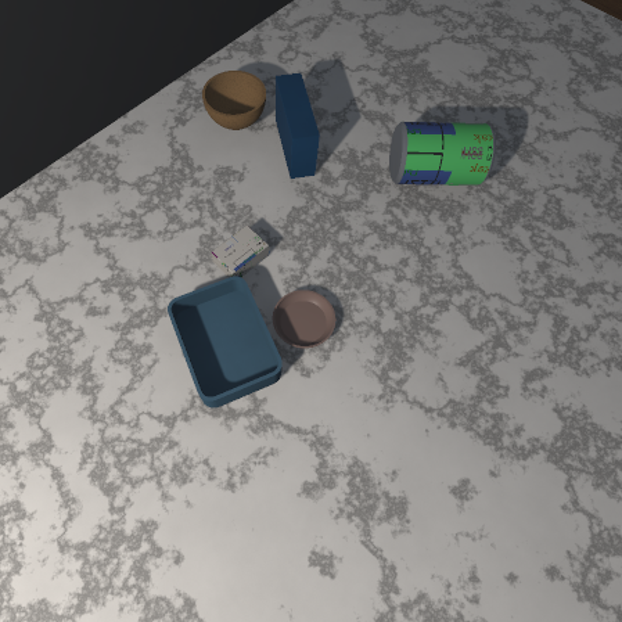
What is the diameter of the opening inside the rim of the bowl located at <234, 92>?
8 cm
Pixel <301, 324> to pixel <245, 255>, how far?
10 cm
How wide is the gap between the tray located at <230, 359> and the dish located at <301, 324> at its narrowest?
1 cm
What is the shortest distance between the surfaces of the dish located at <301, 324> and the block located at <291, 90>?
17 cm
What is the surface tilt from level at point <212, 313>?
0°
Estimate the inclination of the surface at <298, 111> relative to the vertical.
90°
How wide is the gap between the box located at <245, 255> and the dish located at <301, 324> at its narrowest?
6 cm
